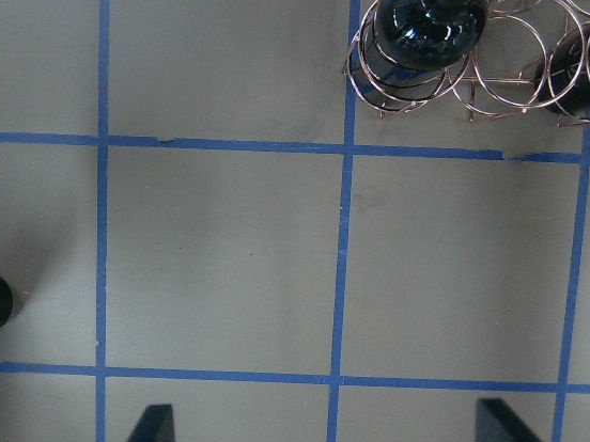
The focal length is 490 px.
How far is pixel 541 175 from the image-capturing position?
49.7cm

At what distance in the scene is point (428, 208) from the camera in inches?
19.65

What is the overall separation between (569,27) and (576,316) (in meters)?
0.290

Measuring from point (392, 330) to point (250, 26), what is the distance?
336 mm

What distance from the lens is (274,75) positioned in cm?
48.5

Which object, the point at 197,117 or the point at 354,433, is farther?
the point at 354,433

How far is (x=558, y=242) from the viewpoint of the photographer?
504mm

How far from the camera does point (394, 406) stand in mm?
518

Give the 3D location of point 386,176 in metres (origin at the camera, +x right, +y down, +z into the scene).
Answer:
(0.091, -0.044, 0.496)

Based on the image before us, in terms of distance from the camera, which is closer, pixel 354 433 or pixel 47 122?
pixel 47 122

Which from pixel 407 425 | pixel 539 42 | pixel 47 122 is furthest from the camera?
pixel 407 425

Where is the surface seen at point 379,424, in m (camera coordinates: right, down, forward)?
(0.090, 0.215, 0.520)

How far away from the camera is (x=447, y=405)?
0.519 meters

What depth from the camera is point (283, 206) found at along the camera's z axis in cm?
49.7

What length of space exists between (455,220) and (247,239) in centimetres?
21.1

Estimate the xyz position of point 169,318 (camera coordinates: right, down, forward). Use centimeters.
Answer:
(-13.0, 10.1, 50.7)

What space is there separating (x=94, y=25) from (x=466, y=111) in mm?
373

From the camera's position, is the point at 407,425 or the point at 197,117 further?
the point at 407,425

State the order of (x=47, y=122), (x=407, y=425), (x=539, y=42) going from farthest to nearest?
(x=407, y=425)
(x=47, y=122)
(x=539, y=42)

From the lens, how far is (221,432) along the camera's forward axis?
51.9 centimetres

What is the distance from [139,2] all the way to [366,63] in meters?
0.243

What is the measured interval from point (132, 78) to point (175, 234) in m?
0.159

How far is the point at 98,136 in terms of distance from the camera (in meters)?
0.488
